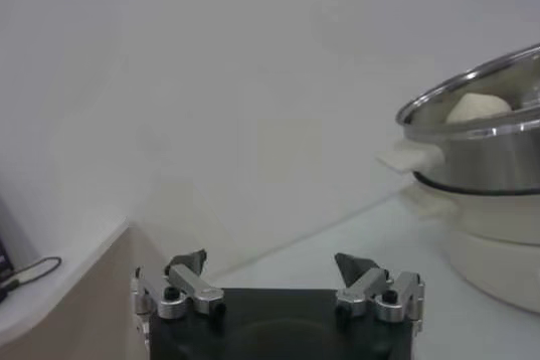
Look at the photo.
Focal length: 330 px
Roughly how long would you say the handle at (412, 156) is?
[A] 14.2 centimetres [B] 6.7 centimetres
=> [B] 6.7 centimetres
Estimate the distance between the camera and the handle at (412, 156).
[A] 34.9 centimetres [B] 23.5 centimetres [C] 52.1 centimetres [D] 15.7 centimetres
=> [A] 34.9 centimetres
